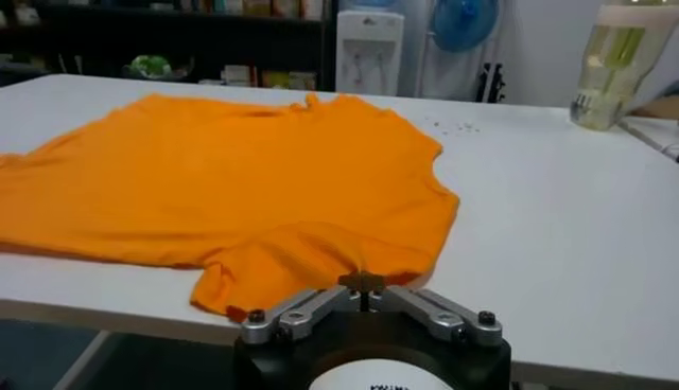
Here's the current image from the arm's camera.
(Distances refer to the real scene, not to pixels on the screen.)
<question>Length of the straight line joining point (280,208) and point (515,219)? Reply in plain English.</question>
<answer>It comes to 9.7 inches.</answer>
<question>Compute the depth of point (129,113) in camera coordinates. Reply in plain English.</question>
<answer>The camera is 22.3 inches from point (129,113).</answer>
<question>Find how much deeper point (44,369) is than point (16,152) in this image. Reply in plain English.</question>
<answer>Around 16.8 inches deeper.</answer>
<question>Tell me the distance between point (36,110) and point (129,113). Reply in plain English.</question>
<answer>That's roughly 7.2 inches.</answer>
